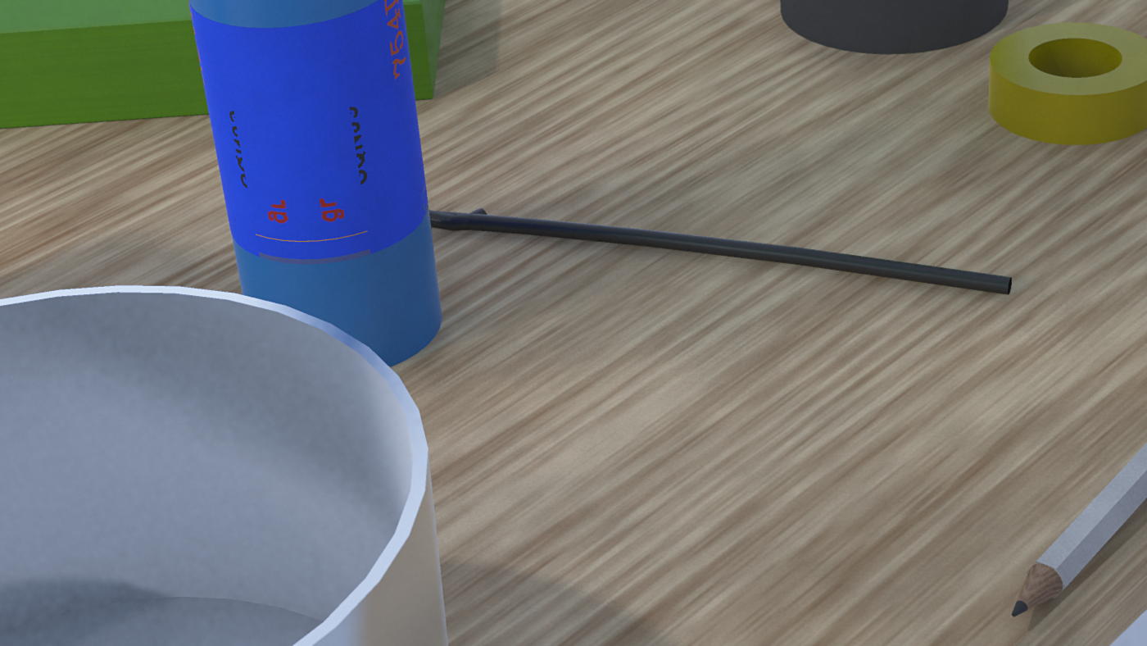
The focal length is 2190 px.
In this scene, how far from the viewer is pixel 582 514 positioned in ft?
1.946

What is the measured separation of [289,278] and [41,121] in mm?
222

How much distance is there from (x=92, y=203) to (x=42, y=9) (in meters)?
0.094

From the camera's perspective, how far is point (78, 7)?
0.815 m

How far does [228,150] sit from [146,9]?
199mm

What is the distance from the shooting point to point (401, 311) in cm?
65.7

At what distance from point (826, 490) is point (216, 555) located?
16.4 cm

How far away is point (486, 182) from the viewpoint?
2.489 feet

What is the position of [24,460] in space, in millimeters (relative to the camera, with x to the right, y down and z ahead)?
(-136, 34, 544)

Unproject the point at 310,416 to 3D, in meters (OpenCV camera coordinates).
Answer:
(-0.062, 0.022, 0.520)

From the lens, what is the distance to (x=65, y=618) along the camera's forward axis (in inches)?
22.27

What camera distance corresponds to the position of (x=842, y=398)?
63.1 centimetres

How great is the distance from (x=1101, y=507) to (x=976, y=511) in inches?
1.35

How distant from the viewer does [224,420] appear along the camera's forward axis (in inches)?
21.12

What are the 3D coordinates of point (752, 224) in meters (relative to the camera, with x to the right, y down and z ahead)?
(0.059, -0.032, 0.720)

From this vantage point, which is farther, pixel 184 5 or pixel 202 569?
pixel 184 5

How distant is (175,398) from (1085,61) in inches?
15.21

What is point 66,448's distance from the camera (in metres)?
0.545

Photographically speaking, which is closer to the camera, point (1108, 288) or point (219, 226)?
point (1108, 288)

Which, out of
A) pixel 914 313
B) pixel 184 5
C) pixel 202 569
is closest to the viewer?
pixel 202 569

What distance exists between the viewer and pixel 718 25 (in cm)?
85.4

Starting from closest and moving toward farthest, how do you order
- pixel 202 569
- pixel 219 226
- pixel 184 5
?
1. pixel 202 569
2. pixel 219 226
3. pixel 184 5

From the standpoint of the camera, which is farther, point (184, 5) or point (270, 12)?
point (184, 5)
